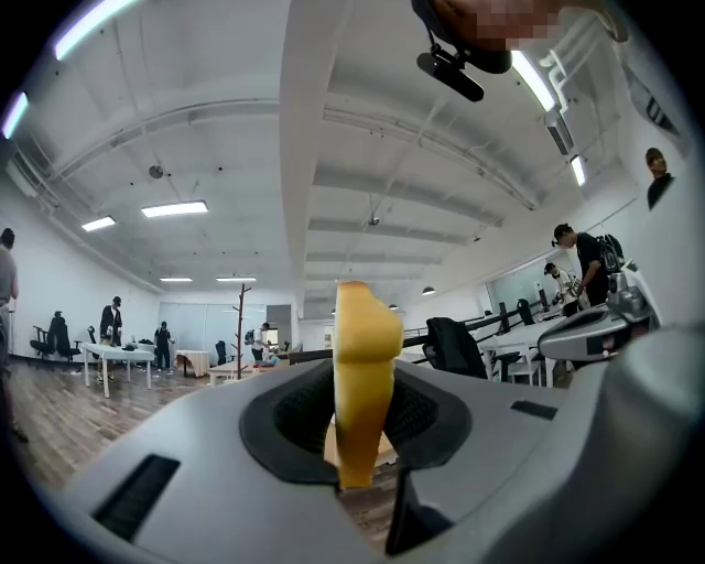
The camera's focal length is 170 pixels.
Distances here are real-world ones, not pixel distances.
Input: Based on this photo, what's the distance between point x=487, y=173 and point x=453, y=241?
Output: 320.5 centimetres.
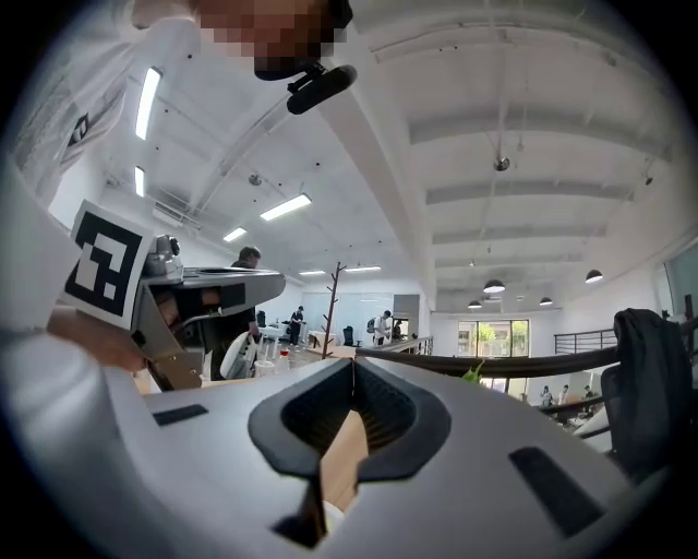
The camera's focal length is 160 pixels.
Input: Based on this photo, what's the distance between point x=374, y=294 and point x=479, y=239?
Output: 381.2 centimetres.
